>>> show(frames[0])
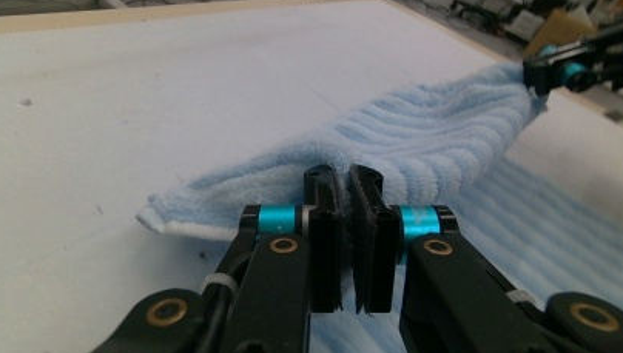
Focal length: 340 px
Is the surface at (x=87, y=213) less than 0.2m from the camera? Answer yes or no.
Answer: Yes
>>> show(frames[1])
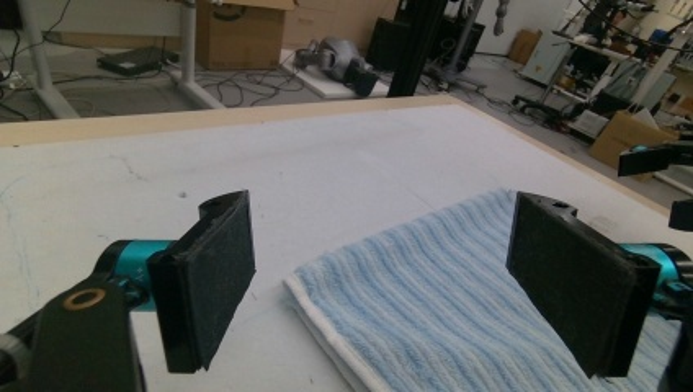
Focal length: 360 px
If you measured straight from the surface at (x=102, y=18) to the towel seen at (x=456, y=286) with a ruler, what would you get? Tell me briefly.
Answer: About 1.821m, straight-line.
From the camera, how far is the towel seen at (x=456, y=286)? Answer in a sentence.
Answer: The depth is 0.251m.
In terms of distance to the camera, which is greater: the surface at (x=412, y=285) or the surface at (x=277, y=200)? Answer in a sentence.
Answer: The more distant is the surface at (x=277, y=200).
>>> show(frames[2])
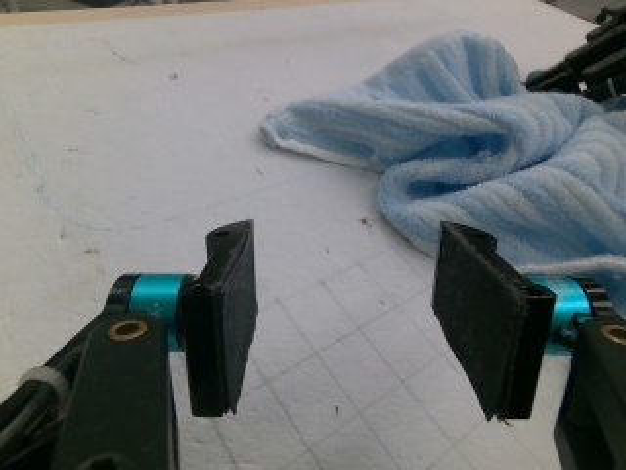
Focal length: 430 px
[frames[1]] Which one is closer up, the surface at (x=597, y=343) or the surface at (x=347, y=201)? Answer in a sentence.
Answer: The surface at (x=597, y=343) is nearer.
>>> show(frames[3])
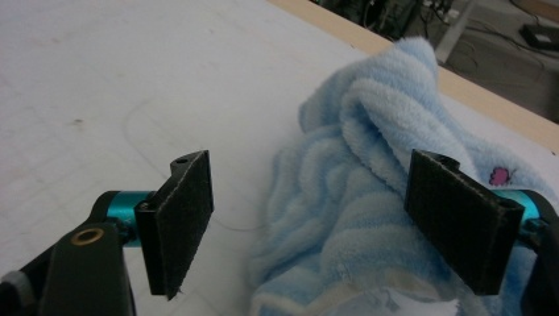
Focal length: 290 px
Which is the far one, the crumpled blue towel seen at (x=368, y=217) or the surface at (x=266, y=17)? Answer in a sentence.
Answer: The surface at (x=266, y=17) is the farther one.
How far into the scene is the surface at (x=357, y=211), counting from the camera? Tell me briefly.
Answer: 0.118m.
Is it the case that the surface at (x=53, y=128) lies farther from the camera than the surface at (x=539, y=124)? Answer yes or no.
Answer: No
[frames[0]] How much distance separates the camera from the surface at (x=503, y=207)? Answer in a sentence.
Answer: The surface at (x=503, y=207) sits about 0.243m away.
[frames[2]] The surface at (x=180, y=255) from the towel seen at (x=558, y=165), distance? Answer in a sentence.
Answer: That's roughly 0.167m.
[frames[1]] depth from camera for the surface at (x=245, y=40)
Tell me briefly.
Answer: 2.197m.
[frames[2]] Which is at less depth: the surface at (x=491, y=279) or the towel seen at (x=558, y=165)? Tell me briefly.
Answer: Closer: the surface at (x=491, y=279)
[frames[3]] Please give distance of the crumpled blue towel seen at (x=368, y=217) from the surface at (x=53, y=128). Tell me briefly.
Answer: Estimated: 0.228m.
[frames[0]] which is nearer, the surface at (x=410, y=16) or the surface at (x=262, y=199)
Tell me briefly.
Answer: The surface at (x=262, y=199).
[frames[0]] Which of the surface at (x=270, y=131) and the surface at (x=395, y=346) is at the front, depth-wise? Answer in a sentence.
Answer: The nearer one is the surface at (x=395, y=346).
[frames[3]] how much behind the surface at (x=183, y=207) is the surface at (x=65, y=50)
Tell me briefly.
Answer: 0.181m, approximately.
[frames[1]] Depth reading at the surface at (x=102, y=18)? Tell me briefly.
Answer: Estimated at 1.464m.
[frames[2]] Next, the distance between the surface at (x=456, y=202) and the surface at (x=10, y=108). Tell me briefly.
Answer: Roughly 0.224m in a straight line.
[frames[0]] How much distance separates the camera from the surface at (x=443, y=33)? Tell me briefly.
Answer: About 0.507m from the camera.
